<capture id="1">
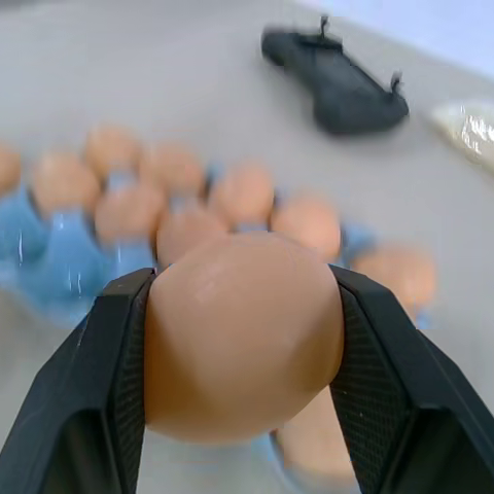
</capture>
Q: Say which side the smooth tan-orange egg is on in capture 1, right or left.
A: left
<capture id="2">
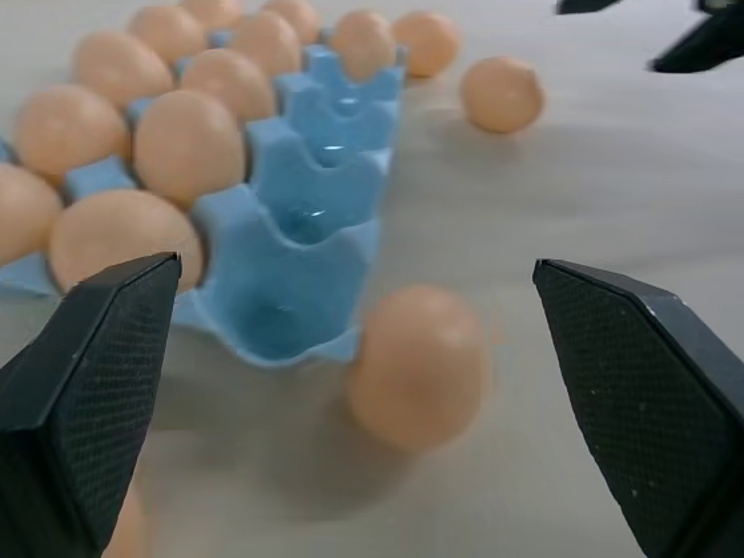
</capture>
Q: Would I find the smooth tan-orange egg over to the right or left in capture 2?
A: right
